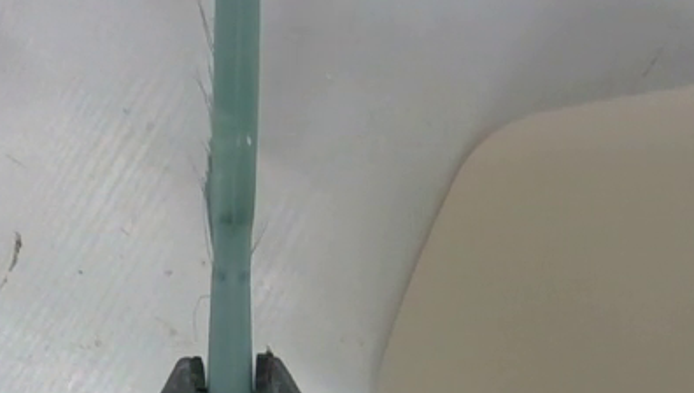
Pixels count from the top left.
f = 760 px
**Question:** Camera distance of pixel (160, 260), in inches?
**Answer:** It's about 13.4 in away.

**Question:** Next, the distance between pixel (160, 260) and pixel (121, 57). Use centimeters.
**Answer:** 9.2 cm

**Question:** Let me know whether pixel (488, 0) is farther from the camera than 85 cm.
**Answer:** no

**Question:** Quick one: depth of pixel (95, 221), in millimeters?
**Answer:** The depth is 335 mm.

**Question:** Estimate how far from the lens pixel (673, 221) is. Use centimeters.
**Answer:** Depth: 21.2 cm.

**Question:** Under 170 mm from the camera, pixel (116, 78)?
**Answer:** no

